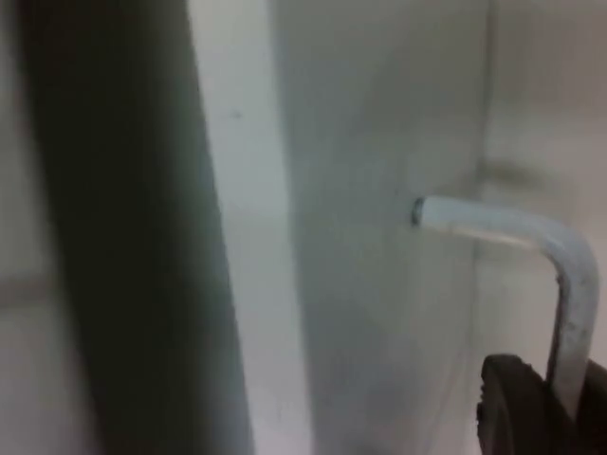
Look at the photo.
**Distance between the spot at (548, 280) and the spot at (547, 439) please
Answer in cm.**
~5.7 centimeters

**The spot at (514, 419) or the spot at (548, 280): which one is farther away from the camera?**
The spot at (548, 280)

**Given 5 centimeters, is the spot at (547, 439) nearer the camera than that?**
Nope

